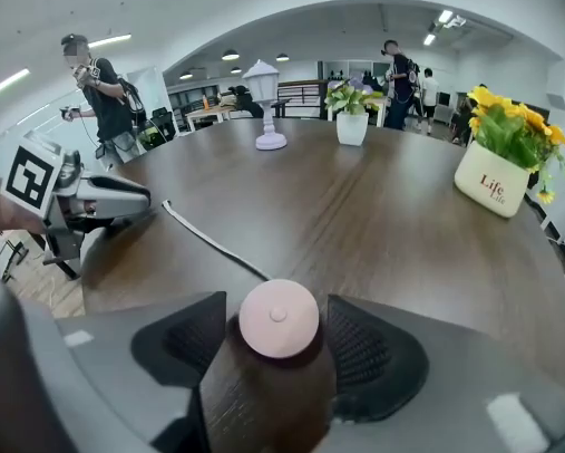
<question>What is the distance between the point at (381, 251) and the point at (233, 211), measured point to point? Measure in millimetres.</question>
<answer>About 171mm, straight-line.</answer>
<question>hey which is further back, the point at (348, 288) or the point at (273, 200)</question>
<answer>The point at (273, 200) is the more distant one.</answer>
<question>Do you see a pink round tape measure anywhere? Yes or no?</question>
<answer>yes</answer>
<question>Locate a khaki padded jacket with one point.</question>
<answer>This photo doesn't show any khaki padded jacket.</answer>
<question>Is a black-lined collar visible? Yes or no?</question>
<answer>no</answer>
